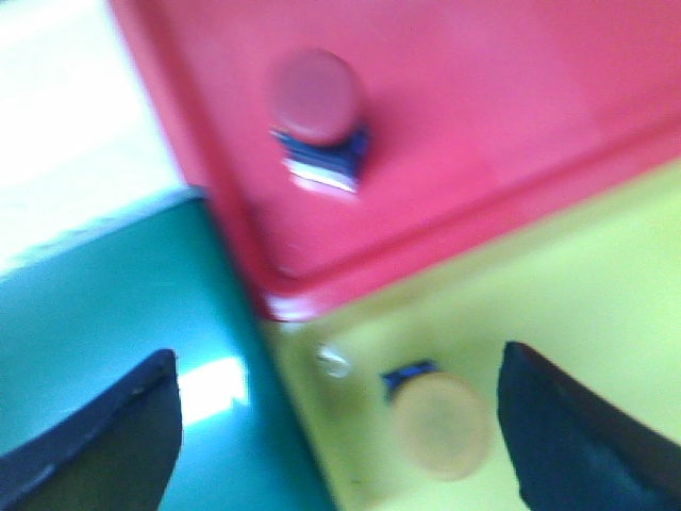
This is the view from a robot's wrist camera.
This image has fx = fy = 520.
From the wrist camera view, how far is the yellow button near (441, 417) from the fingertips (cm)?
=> Distance is 9.2 centimeters.
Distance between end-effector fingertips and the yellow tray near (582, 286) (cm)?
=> Roughly 19.9 centimeters.
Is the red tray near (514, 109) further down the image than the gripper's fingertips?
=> No.
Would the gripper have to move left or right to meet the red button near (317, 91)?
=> The red button near (317, 91)? left.
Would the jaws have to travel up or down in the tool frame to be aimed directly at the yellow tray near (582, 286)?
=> In gripper coordinates, the vertical direction toward the yellow tray near (582, 286) is down.
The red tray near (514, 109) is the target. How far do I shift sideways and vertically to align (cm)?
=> Just 9.3 centimeters to the right and 3.8 centimeters up.
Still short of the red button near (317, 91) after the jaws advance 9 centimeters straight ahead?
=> Yes.
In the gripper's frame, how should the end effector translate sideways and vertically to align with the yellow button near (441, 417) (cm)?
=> The in-plane displacement from the gripper axis to the yellow button near (441, 417) amounts to 3.5 centimeters to the right and 5.8 centimeters down.
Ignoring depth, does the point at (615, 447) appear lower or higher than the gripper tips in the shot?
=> The point at (615, 447) is lower in the shot.
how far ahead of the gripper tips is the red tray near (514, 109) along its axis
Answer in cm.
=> 19.9 centimeters along the approach axis.
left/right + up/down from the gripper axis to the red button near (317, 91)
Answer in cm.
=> In the gripper's own frame, pointing the fingers straight at the red button near (317, 91) calls for a shift of 1.2 centimeters to the left and 5.4 centimeters up.
